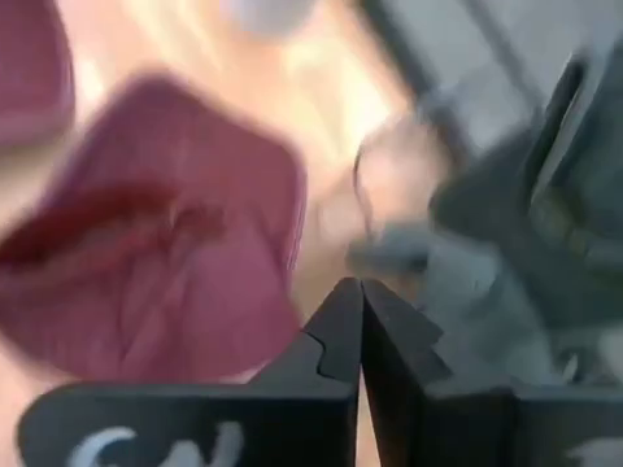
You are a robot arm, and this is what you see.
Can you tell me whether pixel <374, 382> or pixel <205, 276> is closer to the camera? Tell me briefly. Of pixel <374, 382> and pixel <205, 276>, nearest the camera position is pixel <374, 382>.
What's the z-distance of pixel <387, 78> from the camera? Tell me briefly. Relative to the camera, pixel <387, 78> sits at a depth of 15.7 inches.
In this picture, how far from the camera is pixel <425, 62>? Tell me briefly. Pixel <425, 62> is at a depth of 15.8 inches.
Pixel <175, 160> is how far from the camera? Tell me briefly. The camera is separated from pixel <175, 160> by 12.1 inches.
